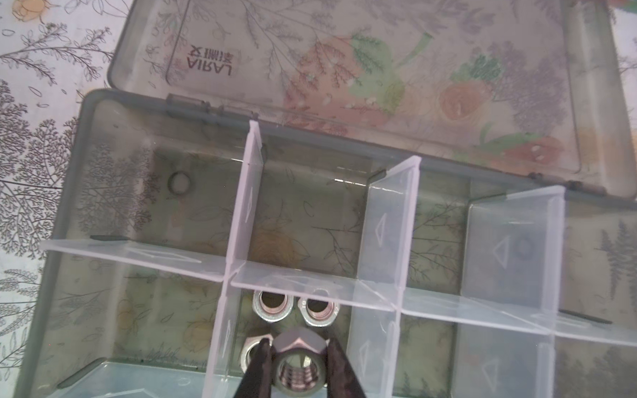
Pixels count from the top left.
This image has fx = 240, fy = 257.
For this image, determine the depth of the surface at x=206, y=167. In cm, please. 14.9 cm
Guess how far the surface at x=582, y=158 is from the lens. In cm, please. 20.0 cm
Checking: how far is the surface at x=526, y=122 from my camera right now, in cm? 19.5 cm
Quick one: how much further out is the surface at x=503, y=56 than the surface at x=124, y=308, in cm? 6.7 cm
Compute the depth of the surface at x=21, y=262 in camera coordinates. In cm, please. 12.7 cm
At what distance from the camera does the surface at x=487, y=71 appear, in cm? 19.5 cm
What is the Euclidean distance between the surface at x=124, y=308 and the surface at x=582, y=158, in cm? 33.5 cm
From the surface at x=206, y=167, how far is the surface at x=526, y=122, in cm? 23.2 cm
